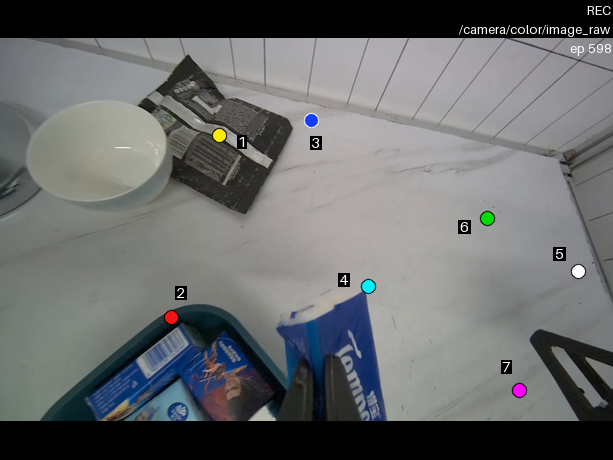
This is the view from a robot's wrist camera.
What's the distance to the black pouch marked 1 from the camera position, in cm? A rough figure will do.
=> 31 cm
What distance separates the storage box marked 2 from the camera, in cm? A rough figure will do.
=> 20 cm
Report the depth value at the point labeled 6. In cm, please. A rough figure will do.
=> 37 cm
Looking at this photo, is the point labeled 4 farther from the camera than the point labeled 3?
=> No
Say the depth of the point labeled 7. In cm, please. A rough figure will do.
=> 28 cm
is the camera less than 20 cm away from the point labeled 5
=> No
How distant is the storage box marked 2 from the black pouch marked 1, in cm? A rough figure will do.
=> 22 cm
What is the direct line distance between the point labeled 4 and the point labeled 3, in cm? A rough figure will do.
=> 26 cm
